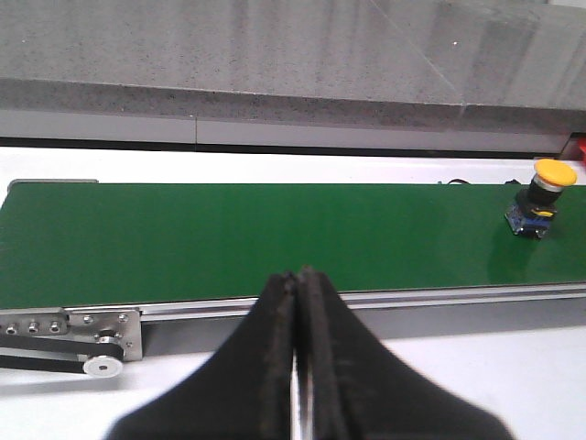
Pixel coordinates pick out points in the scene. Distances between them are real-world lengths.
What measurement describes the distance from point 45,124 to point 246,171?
263 millimetres

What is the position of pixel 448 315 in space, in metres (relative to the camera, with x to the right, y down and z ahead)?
(0.157, 0.118, 0.461)

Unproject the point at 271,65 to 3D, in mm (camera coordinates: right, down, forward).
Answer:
(-33, -197, 662)

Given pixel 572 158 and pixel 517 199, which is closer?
pixel 517 199

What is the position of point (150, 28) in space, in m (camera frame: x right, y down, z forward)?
(-0.225, -0.268, 0.711)

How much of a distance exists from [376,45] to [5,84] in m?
0.563

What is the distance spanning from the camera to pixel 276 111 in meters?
0.605

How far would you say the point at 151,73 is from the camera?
1.932 feet

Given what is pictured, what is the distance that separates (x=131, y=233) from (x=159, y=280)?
0.061 m

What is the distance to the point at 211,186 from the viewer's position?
46.2cm

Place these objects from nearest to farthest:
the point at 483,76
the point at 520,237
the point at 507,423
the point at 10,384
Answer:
the point at 10,384, the point at 507,423, the point at 520,237, the point at 483,76

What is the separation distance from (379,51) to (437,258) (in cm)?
46.0

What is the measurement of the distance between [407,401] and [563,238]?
47.7cm

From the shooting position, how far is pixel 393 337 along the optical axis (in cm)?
43.2

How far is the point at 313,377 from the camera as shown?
0.255 ft

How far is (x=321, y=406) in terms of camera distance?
6.8 cm

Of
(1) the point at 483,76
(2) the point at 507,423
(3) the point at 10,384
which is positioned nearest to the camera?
(3) the point at 10,384

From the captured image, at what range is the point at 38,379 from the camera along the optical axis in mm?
357

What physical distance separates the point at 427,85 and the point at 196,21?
0.398 m

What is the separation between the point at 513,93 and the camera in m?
0.686

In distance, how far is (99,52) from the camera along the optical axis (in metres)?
0.616

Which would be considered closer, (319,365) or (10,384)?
(319,365)

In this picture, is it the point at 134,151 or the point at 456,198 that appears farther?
the point at 134,151
